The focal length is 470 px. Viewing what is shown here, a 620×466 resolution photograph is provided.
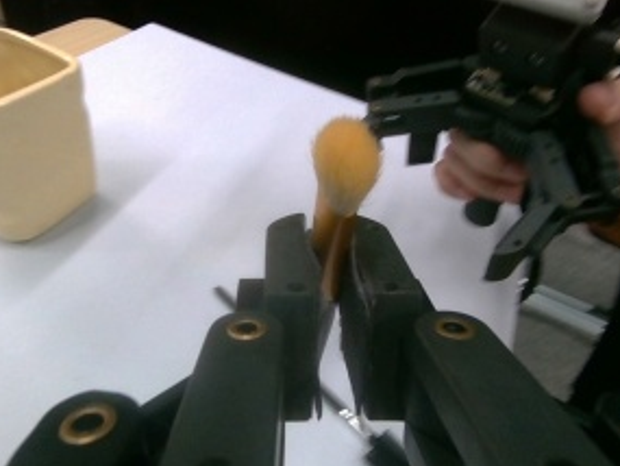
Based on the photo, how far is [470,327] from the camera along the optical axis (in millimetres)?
72

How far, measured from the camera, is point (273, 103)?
1.676 ft

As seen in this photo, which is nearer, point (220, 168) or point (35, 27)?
point (220, 168)

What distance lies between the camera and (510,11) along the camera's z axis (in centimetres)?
22.7

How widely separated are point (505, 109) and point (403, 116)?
55mm

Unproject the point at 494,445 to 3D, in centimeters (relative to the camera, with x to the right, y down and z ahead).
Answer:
(1.9, 2.2, 5.1)

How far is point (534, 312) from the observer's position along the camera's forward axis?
1.325 metres

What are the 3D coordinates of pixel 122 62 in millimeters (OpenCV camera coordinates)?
(-209, -191, 510)

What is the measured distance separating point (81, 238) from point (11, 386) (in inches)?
4.45

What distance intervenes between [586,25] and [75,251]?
0.320m

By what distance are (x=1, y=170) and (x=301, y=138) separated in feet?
0.912

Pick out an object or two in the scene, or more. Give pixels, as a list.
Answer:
- brush (344,177)

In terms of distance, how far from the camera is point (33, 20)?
1.214 meters

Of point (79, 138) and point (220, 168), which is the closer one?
point (79, 138)

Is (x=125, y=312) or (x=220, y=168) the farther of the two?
(x=220, y=168)

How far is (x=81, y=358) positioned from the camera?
0.266m

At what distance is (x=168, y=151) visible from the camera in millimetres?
416

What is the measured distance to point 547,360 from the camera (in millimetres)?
1221
